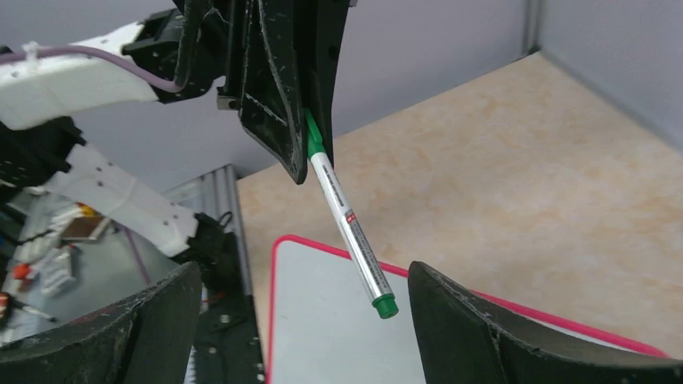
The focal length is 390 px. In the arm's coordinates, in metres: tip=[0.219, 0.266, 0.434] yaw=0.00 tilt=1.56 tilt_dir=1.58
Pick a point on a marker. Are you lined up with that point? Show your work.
Marker: at (361, 254)
Where the gripper would land if lowered vertically: below the picture
Error right in the picture ~ 0.018 m
Error up in the picture ~ 0.022 m
Picture right, in the arm's axes = (cos(yaw), sin(yaw)) = (cos(0.00), sin(0.00)) = (1.000, 0.000)
Picture up, in the arm's axes = (-sin(yaw), cos(yaw)) = (0.000, 1.000)
Move = error right * picture right + error up * picture up = 0.018 * (1.000, 0.000) + 0.022 * (0.000, 1.000) = (0.018, 0.022) m
New position = tip + move = (0.219, 0.266) + (0.018, 0.022) = (0.237, 0.288) m
Distance to move = sqrt(0.018**2 + 0.022**2) = 0.028 m
Lined up (within 0.02 m)? 0.028 >= 0.02, so no
